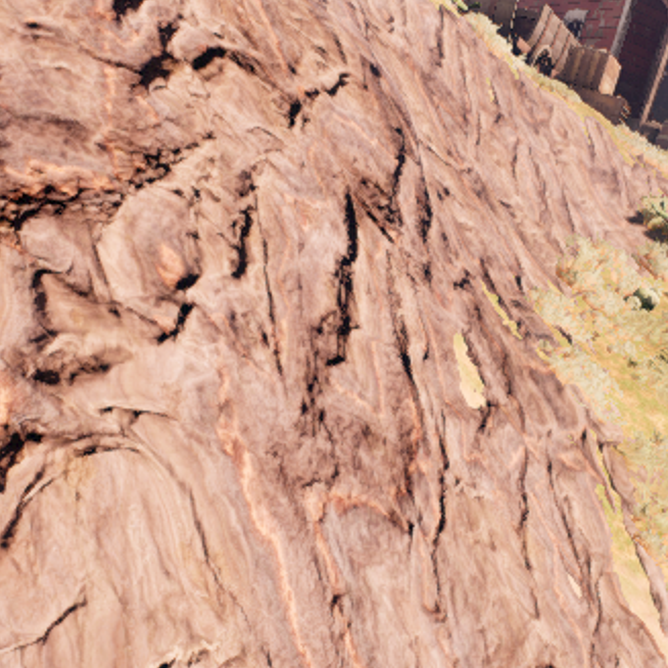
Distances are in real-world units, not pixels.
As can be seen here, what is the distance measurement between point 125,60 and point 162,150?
1.30 ft

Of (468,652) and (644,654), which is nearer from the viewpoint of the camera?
(468,652)

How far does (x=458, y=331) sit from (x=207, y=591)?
1.98m

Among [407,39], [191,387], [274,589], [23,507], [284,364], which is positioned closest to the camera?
[23,507]

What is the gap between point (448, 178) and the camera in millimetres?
5062

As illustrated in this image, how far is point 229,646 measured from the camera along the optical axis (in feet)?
5.50

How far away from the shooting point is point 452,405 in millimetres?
2946

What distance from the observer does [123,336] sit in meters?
1.88

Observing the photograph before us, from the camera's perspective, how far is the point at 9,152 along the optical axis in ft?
6.46

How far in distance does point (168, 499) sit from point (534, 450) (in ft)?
6.70

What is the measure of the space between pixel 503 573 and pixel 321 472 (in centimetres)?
101

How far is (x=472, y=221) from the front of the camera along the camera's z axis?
16.2ft

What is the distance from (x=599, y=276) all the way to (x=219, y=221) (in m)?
4.63

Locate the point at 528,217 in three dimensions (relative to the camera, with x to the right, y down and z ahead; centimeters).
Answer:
(187, -111, 606)

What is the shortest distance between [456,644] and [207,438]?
1139mm

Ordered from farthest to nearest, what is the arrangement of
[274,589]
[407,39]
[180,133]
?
[407,39]
[180,133]
[274,589]

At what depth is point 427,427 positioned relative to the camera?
8.90ft

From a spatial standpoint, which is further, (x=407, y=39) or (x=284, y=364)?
(x=407, y=39)

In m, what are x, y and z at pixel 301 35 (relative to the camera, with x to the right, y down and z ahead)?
(-0.14, -1.55, 3.53)

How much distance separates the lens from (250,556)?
71.1 inches

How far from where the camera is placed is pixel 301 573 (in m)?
1.88

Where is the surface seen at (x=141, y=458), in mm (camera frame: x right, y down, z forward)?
(-469, 319, 1759)
